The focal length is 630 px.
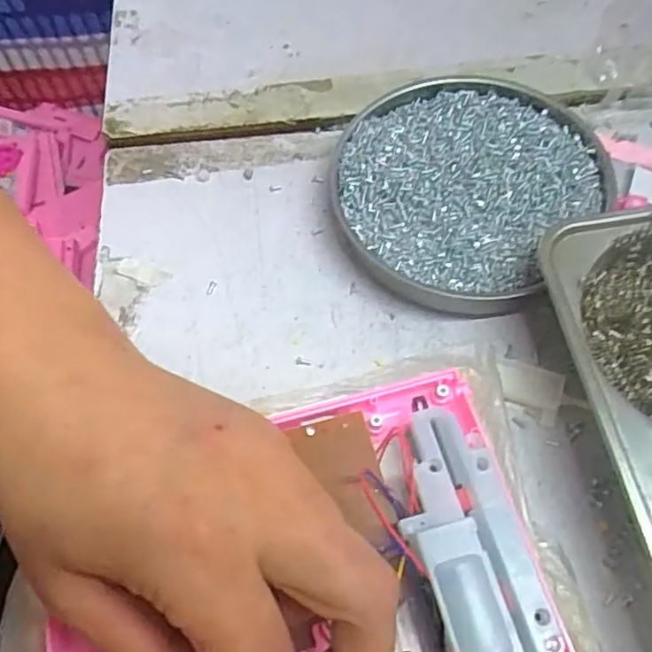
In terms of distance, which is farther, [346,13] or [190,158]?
[346,13]

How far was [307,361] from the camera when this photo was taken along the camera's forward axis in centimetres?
29.5

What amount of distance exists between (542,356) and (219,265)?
165 mm

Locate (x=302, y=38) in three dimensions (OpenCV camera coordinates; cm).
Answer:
(-1.4, -17.6, 38.4)

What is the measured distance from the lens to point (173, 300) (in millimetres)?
312

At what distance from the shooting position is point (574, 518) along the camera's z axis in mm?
259

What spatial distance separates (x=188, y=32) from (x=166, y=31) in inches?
0.55

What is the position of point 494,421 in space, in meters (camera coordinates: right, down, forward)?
(0.066, 0.037, 0.243)

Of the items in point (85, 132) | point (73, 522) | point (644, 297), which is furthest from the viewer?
point (85, 132)

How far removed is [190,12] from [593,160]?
0.266m

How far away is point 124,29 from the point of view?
39.6 cm

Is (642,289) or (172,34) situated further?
(172,34)

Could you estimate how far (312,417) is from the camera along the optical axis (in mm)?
240

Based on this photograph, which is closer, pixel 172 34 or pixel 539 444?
pixel 539 444

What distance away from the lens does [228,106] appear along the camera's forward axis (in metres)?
0.361

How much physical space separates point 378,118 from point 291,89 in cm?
6.4

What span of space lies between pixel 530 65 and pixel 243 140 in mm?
174

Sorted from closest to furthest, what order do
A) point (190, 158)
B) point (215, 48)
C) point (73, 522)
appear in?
1. point (73, 522)
2. point (190, 158)
3. point (215, 48)

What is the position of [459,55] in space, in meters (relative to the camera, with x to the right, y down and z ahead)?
(0.080, -0.162, 0.375)

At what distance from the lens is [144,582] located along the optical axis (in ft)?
0.512

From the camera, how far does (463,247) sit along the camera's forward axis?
300 mm

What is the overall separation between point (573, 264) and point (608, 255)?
18 mm

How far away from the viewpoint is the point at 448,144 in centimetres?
32.7
